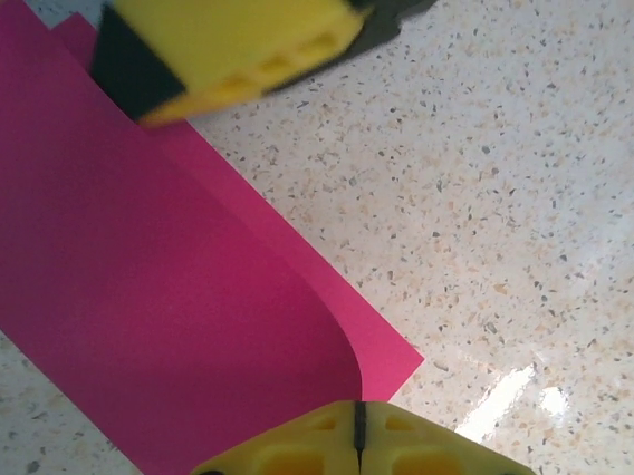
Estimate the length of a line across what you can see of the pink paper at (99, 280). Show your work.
True size ~ 8.0 cm
Edges: (26, 354), (198, 182)
Size in the image = sqrt((198 - 26)**2 + (354 - 182)**2) = 243 px
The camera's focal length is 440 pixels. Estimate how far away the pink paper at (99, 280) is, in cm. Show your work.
Depth = focal length * true size / size in the image = 440 * 8.0 / 243 = 14.5 cm
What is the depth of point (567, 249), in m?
0.19
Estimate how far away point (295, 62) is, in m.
0.10
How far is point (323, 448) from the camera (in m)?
0.07
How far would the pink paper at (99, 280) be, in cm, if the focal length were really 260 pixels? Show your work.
Depth = focal length * true size / size in the image = 260 * 8.0 / 243 = 8.6 cm
